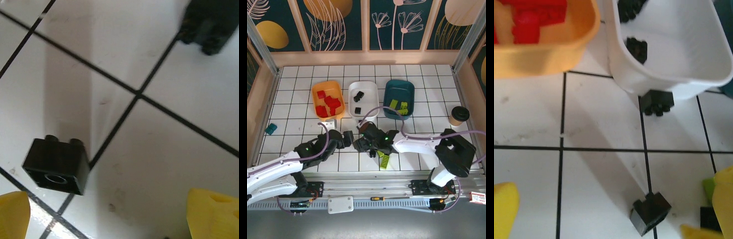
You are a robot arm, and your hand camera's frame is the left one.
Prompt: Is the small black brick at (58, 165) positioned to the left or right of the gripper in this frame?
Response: I'm going with left.

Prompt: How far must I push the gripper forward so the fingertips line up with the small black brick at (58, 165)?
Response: Around 2.7 centimeters to go.

